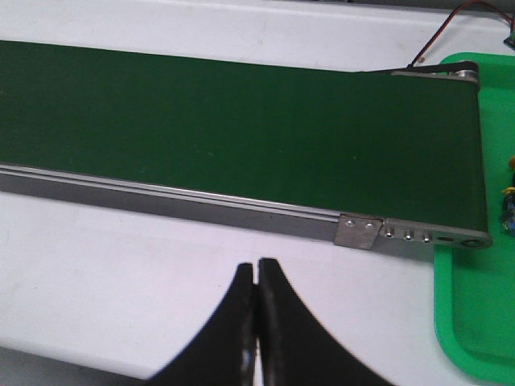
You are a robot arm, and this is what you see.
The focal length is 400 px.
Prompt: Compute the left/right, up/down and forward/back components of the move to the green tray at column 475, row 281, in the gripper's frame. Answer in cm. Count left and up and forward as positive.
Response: (-18.6, -12.9, 19.7)

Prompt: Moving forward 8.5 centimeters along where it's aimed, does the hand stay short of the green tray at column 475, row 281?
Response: Yes.

